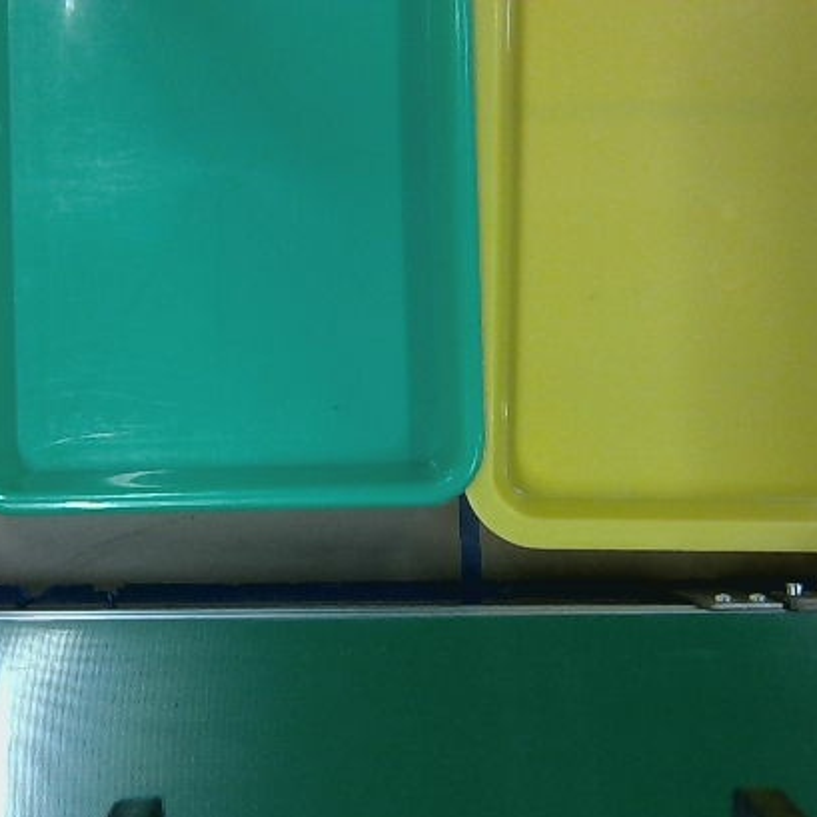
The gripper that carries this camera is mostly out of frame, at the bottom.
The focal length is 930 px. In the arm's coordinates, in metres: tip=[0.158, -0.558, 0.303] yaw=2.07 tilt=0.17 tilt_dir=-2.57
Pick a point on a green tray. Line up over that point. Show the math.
Green tray: at (216, 270)
Spot straight below the gripper: (411, 648)
Offset right in the image ≈ -0.091 m
Offset up in the image ≈ 0.178 m
Image right, in the arm's axes = (cos(yaw), sin(yaw)) = (cos(2.07), sin(2.07)) = (-0.479, 0.878)
Image up, in the arm's axes = (-sin(yaw), cos(yaw)) = (-0.878, -0.479)
Move = offset right × image right + offset up × image up = -0.091 × (-0.479, 0.878) + 0.178 × (-0.878, -0.479) = (-0.113, -0.165) m
New position = tip + move = (0.158, -0.558) + (-0.113, -0.165) = (0.045, -0.723) m
Length of the move = √((-0.113)² + (-0.165)²) = 0.200 m
Already lined up (within 0.02 m)? 0.200 ≥ 0.02, so no
